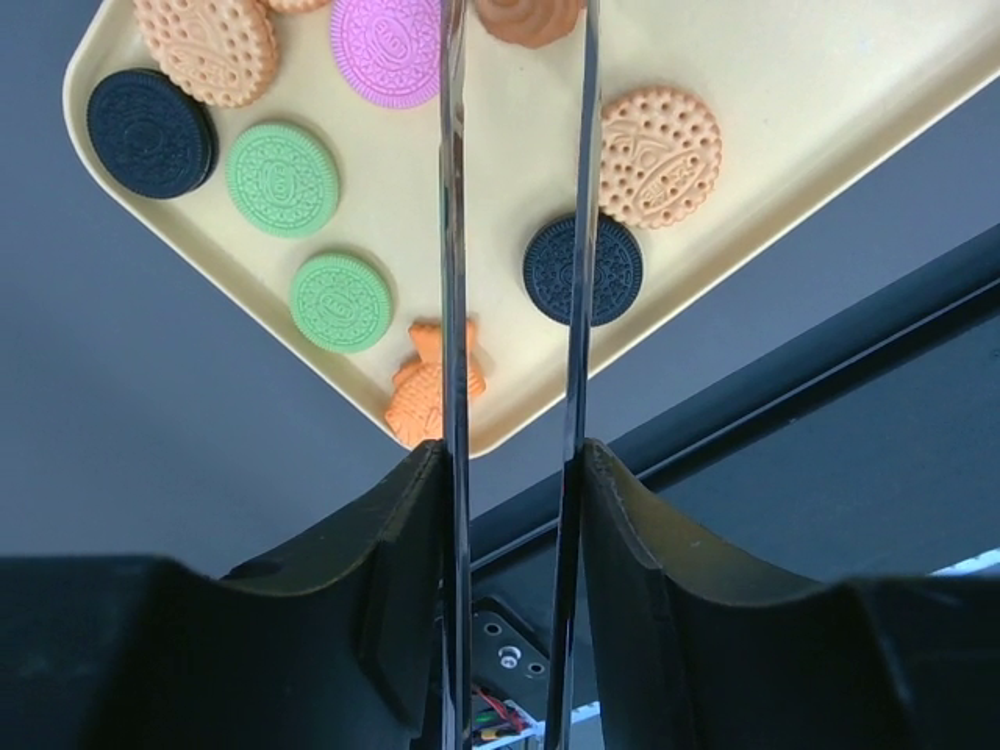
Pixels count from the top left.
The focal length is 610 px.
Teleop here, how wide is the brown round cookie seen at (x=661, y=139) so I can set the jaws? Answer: approximately 4.1 centimetres
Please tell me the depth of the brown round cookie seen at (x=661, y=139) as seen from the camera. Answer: approximately 21.1 centimetres
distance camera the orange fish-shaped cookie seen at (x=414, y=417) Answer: approximately 27.1 centimetres
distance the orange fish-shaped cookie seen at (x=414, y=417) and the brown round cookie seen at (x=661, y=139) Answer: approximately 15.0 centimetres
